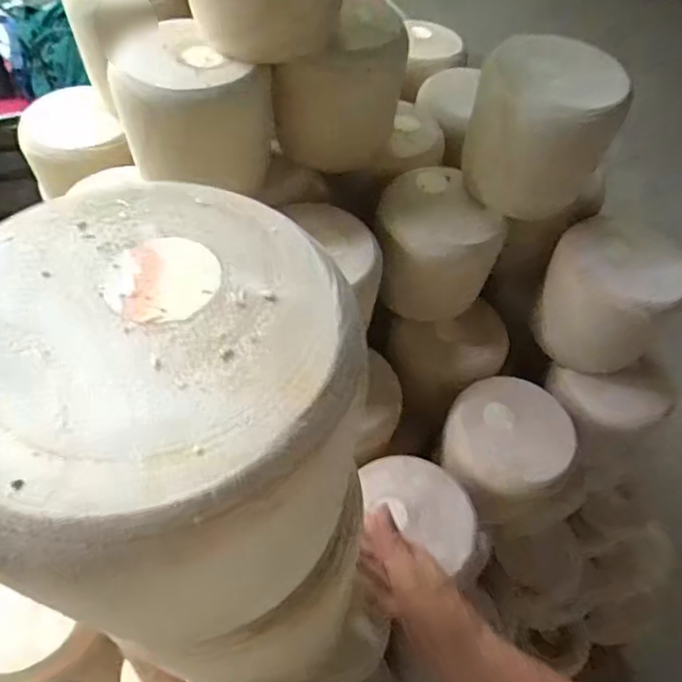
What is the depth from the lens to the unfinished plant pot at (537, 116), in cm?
55.7
